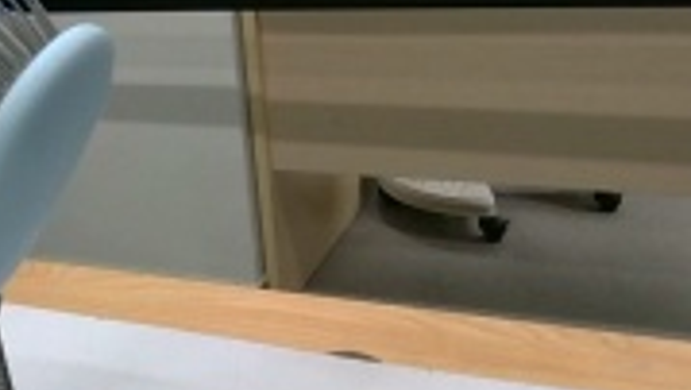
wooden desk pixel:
(658, 63)
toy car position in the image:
No toy car visible.
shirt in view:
N.
